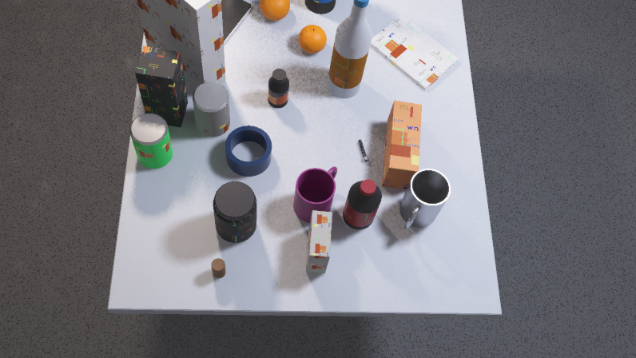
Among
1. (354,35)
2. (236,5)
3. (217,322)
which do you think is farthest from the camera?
(217,322)

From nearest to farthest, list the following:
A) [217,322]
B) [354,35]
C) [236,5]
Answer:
[354,35] < [236,5] < [217,322]

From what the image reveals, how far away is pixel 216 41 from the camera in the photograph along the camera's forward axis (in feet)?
4.630

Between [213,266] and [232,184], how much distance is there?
163 millimetres

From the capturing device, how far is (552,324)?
2.114m

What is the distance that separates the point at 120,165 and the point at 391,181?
1111mm

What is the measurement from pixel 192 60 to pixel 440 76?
58.0 cm

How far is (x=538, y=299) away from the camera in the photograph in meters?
2.148

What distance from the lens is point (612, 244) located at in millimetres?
2256

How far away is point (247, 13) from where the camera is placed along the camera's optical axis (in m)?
1.649

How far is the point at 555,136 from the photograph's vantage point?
242.9cm

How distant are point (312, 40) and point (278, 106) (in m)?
0.176

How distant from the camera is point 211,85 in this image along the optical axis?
1424mm

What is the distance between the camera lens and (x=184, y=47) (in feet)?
4.710

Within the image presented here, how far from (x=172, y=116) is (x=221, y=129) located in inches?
4.23

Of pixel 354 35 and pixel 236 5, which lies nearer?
pixel 354 35

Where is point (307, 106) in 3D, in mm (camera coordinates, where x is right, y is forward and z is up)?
(-24, 1552, 164)

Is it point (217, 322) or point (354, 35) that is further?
point (217, 322)

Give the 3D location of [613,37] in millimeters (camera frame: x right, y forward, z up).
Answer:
(1153, 2659, 551)

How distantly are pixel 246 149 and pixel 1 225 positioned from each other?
1035 millimetres

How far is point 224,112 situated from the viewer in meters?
1.425

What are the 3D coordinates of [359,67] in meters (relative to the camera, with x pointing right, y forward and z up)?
(0.090, 1.474, 0.240)
